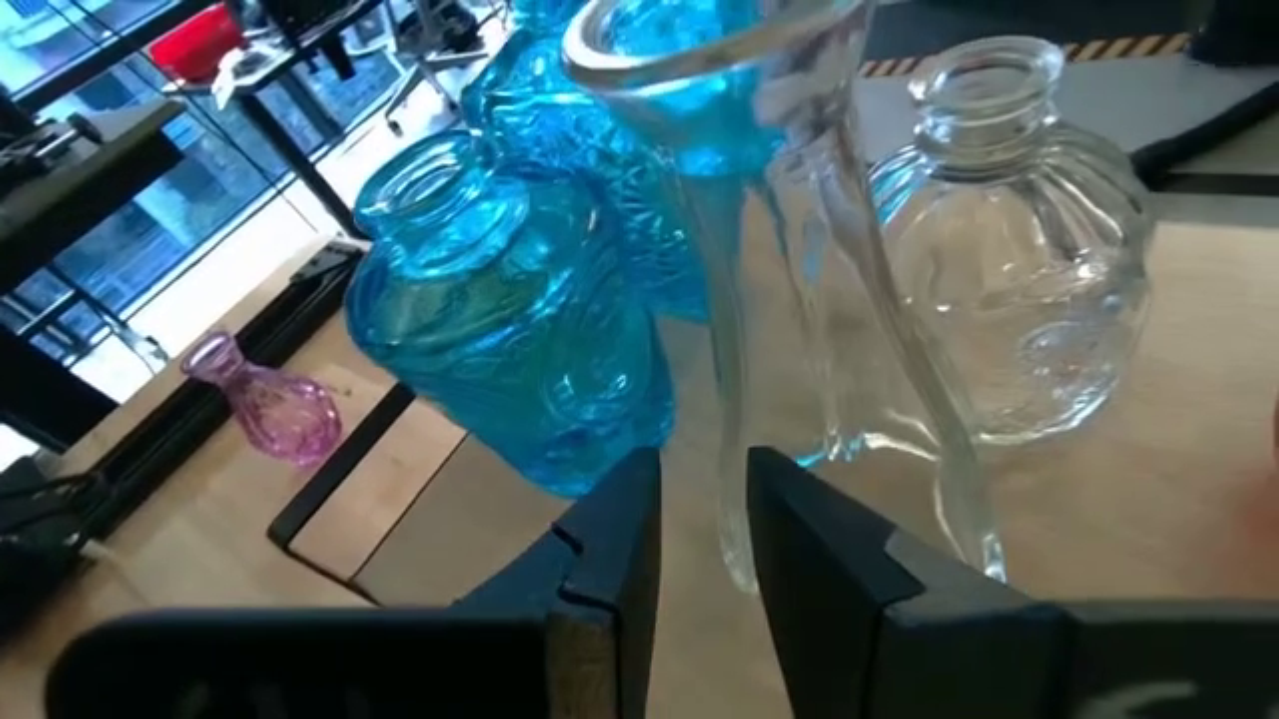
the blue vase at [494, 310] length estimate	0.10 m.
